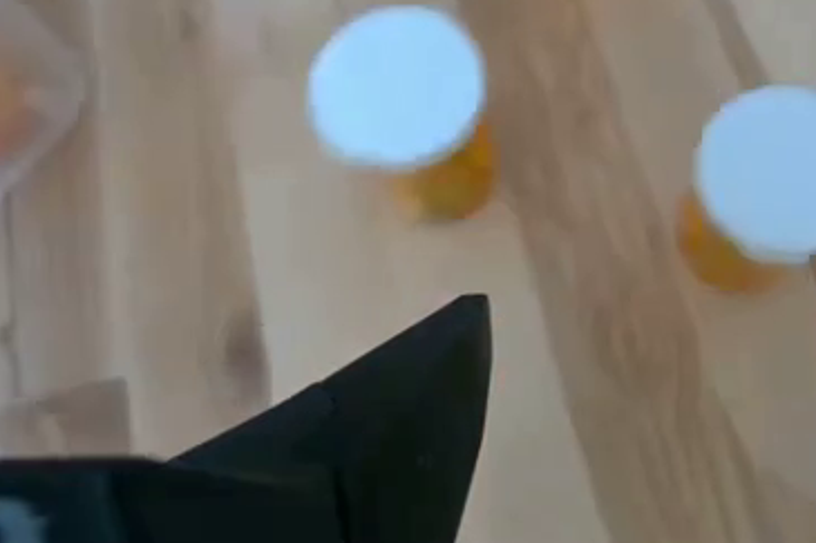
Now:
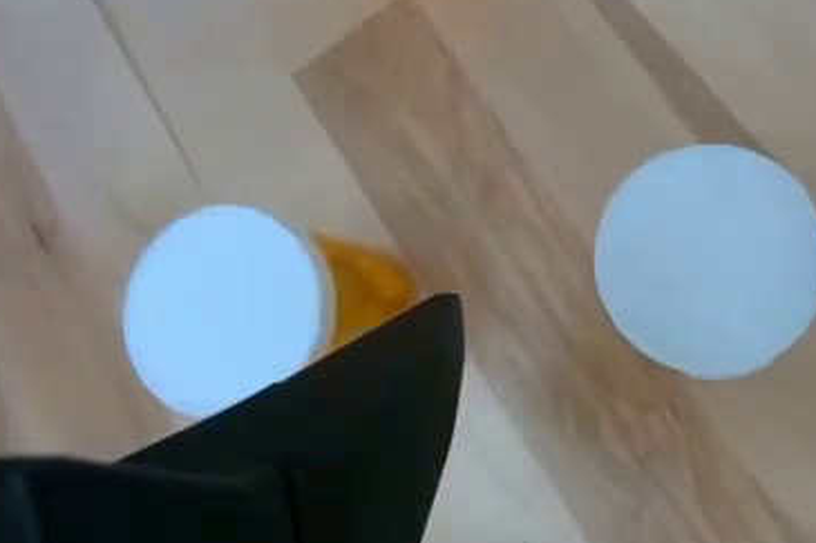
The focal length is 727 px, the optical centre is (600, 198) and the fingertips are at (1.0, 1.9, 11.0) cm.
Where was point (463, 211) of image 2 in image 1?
[555, 128]
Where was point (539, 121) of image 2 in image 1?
[639, 82]
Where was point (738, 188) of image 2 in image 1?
out of view
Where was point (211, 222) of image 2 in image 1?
[400, 21]
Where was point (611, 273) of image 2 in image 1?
[710, 163]
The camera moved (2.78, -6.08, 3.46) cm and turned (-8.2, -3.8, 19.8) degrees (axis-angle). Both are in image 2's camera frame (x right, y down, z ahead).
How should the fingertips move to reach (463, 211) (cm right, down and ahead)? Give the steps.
Same point in image 1: (555, 128)
Lens distortion: small
With the camera's turn undone = (555, 128) rotated by (8.2, 3.8, -19.8) degrees = (562, 35)
Shift in y = 35 - 211 = -176 px
Pixels from centre = 35 - 198 = -163 px
Depth = (focal length * move down - pixels from centre * move ahead) / shift = (727 * (-6.08) - (-163) * 3.46) / (-176) = (-4420.16 - (-563.98)) / (-176) = -3856.18 / (-176) = 21.9 cm
Right of the camera = (x - centre x) * depth / focal length = (463 - 600) * 21.9 / 727 = -4.1 cm
Down from the camera = (y - centre y) * depth / focal length = (211 - 198) * 21.9 / 727 = 0.4 cm
From the fingertips = (right, down, depth) - fingertips = (-4.1, 0.4, 21.9) - (1.0, 1.9, 11.0) = (-5.1, -1.5, 10.9) cm
If I closed now, would that point be between the fingertips? no
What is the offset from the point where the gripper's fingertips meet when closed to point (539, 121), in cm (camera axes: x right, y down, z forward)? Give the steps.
Same point in image 1: (639, 82)
Lens distortion: small
With the camera's turn undone = (639, 82) rotated by (8.2, 3.8, -19.8) degrees = (627, -42)
Shift in y = -42 - 121 = -163 px
Pixels from centre = -42 - 198 = -240 px
Depth = (focal length * move down - pixels from centre * move ahead) / shift = (727 * (-6.08) - (-240) * 3.46) / (-163) = (-4420.16 - (-830.4)) / (-163) = -3589.76 / (-163) = 22.0 cm
Right of the camera = (x - centre x) * depth / focal length = (539 - 600) * 22.0 / 727 = -1.8 cm
Down from the camera = (y - centre y) * depth / focal length = (121 - 198) * 22.0 / 727 = -2.3 cm
From the fingertips = (right, down, depth) - fingertips = (-1.8, -2.3, 22.0) - (1.0, 1.9, 11.0) = (-2.8, -4.2, 11.0) cm
If I closed now, would that point be between the fingertips? no
